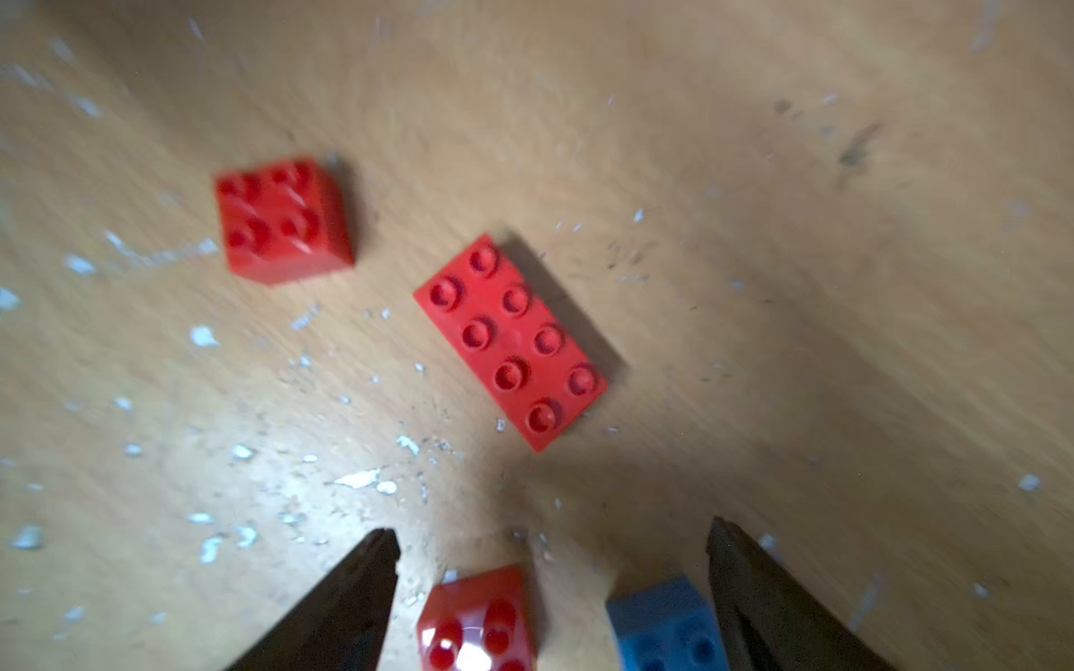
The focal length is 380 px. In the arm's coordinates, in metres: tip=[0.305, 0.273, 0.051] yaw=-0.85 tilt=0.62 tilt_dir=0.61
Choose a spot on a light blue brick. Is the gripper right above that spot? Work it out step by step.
Light blue brick: at (663, 624)
Spot straight below the gripper: (535, 505)
Offset right in the image ~ 0.038 m
Offset up in the image ~ -0.029 m
Image right, in the arm's axes = (cos(yaw), sin(yaw)) = (cos(-0.85), sin(-0.85)) = (0.660, -0.751)
Image up, in the arm's axes = (-sin(yaw), cos(yaw)) = (0.751, 0.660)
Move = offset right * image right + offset up * image up = 0.038 * (0.660, -0.751) + (-0.029) * (0.751, 0.660) = (0.003, -0.048) m
Goal = tip + move = (0.305, 0.273) + (0.003, -0.048) = (0.308, 0.225) m
Length of the move = sqrt(0.003**2 + (-0.048)**2) = 0.048 m
Lined up (within 0.02 m)? 0.048 >= 0.02, so no
